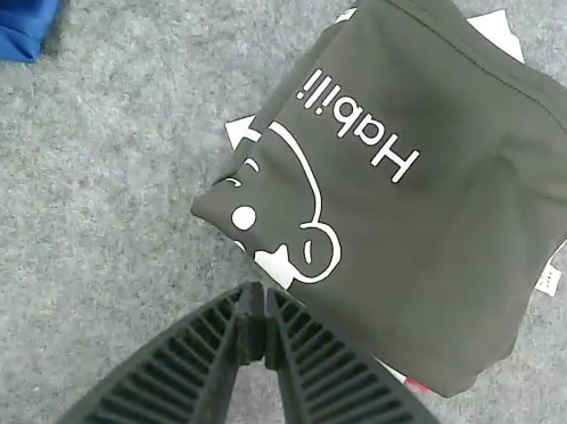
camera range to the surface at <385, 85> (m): 0.25
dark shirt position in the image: <468, 249>
